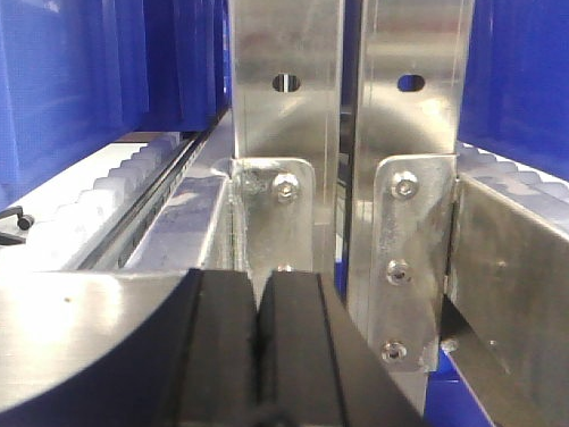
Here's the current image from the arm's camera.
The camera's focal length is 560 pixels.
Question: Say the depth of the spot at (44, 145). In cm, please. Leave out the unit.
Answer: 33.1

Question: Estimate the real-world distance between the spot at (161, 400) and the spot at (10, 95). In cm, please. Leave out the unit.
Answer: 25.0

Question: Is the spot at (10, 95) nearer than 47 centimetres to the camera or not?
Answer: yes

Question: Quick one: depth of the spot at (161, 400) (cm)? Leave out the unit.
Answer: 7.2

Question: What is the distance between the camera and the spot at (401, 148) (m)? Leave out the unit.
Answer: 0.265

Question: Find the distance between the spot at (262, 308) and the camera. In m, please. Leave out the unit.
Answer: 0.107

